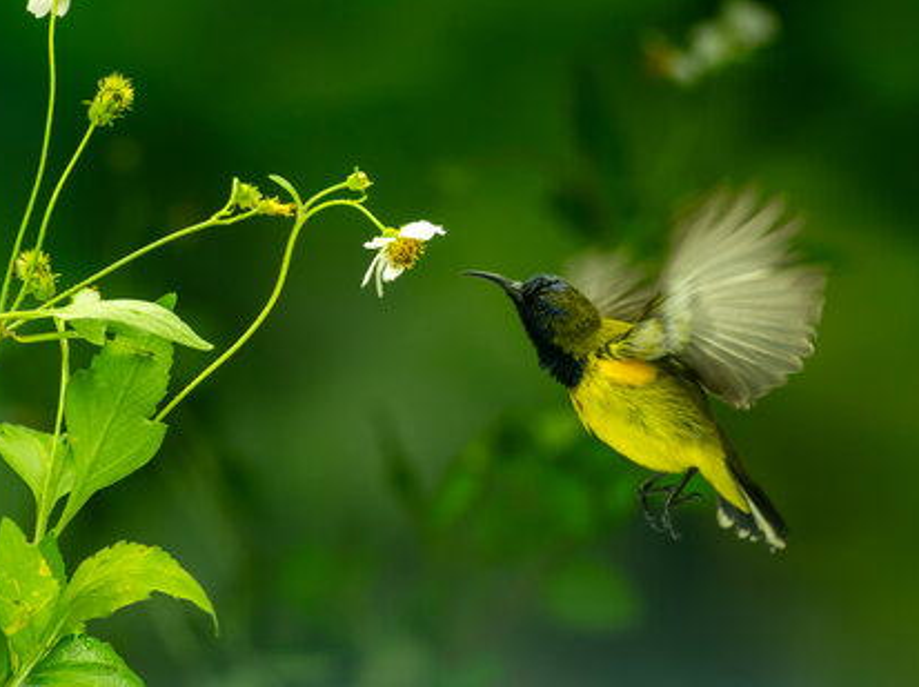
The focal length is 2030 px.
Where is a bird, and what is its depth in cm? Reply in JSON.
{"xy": [679, 350], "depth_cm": 56.3}
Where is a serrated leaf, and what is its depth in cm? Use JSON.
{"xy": [114, 414], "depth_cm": 51.1}
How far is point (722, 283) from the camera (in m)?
0.55
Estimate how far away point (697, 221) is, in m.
0.55
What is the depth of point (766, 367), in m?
0.55
